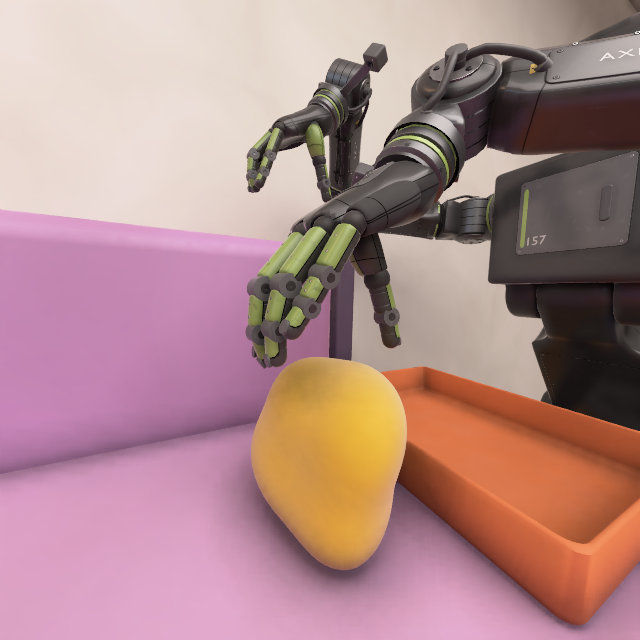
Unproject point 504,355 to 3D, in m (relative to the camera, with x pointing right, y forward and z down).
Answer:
(0.896, 1.369, 0.172)

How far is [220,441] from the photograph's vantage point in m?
0.319

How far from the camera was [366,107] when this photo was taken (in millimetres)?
503

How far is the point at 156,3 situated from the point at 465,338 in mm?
1370

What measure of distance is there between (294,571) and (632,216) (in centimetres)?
65.3

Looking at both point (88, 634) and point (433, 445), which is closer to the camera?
point (88, 634)

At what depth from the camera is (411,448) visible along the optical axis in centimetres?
23.7

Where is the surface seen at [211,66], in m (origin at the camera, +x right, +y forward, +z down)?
(-0.252, 0.654, -0.589)

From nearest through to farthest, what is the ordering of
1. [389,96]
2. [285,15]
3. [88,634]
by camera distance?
[88,634] < [285,15] < [389,96]

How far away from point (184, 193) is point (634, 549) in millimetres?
821

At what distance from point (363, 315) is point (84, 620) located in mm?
851

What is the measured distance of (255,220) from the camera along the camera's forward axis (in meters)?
0.736

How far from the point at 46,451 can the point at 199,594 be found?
0.738 feet

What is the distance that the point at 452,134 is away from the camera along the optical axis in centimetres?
20.3

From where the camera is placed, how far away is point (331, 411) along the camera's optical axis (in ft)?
0.571

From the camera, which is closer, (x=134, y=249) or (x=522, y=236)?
(x=134, y=249)

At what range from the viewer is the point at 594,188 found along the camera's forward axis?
0.477m

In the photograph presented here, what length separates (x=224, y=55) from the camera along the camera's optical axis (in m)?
0.665

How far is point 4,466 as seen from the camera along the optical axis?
256 millimetres

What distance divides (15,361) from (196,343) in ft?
0.491

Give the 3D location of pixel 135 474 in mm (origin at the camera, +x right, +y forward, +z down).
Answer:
(-170, 259, 142)

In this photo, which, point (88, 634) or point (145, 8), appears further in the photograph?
point (145, 8)

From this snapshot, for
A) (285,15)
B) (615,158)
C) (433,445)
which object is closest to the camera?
(433,445)
